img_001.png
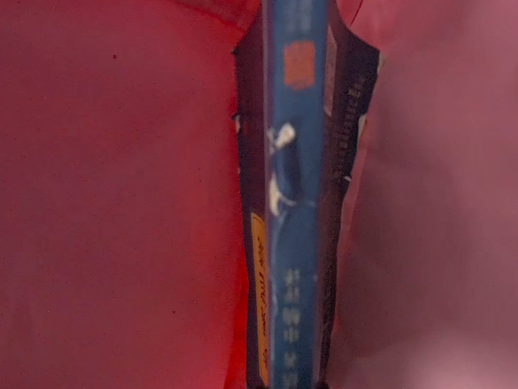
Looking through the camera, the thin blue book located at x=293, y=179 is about 5.8 centimeters away.
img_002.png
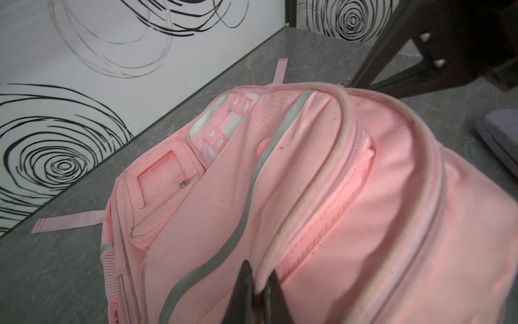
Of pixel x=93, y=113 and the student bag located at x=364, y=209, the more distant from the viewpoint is pixel x=93, y=113.
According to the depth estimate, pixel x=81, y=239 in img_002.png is 32.3 centimeters from the camera.
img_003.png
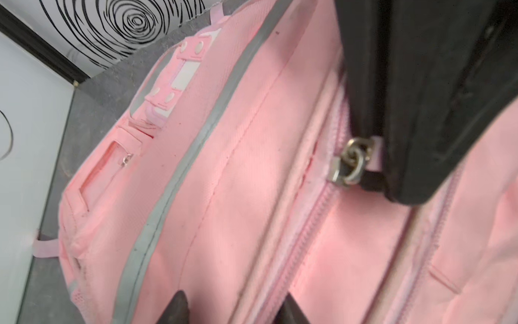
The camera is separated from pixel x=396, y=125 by 7.1 centimeters.
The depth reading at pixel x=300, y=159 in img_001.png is 5.7 centimeters.
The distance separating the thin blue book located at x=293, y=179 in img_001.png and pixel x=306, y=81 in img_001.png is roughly 1.6 centimeters.
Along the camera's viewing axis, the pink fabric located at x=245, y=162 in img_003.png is 10.6 centimeters out.
